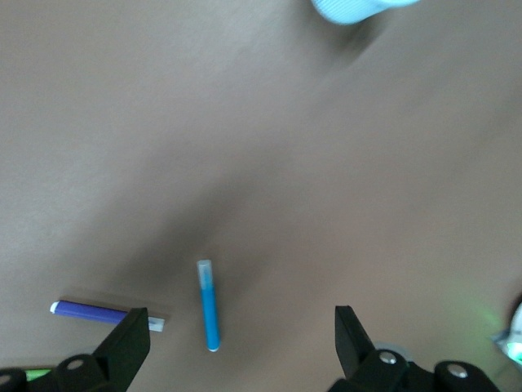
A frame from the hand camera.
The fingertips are 211 millimetres off the table.
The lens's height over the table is 348 millimetres.
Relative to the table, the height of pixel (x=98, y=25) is 0 millimetres.
